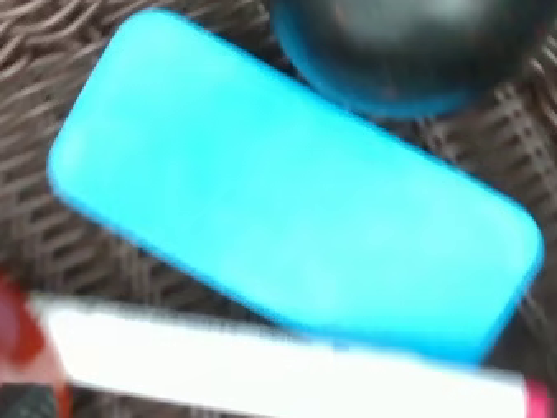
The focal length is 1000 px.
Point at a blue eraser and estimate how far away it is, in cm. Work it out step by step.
Pixel: (191, 148)
Edge pixels: (82, 89), (504, 323)
Size in pixels = √((504 - 82)² + (323 - 89)²) = 483 px
Real size ≈ 11.1 cm
Distance = focal length · real size / size in pixels = 1000 · 11.1 / 483 = 23.0 cm
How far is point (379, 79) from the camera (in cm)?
19.9
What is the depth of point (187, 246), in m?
0.230
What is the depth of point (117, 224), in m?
0.233
